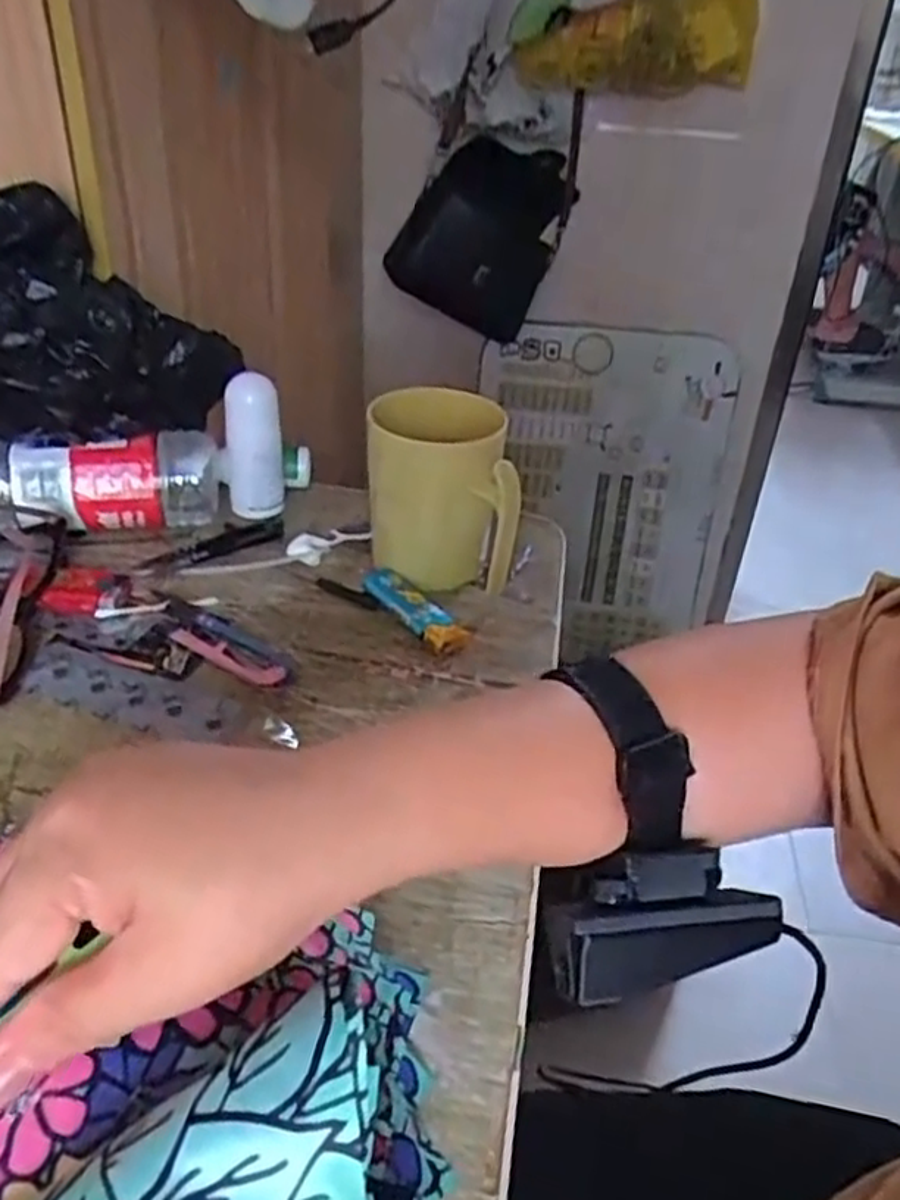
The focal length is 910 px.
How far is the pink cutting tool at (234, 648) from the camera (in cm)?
51.5
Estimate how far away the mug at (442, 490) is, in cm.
56.4
